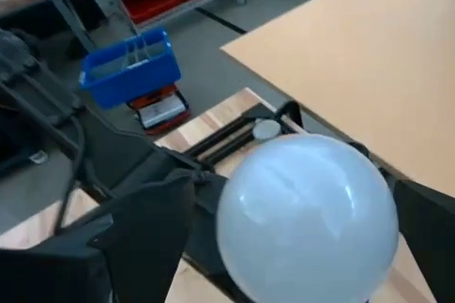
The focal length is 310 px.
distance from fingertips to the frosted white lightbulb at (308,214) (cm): 2.2
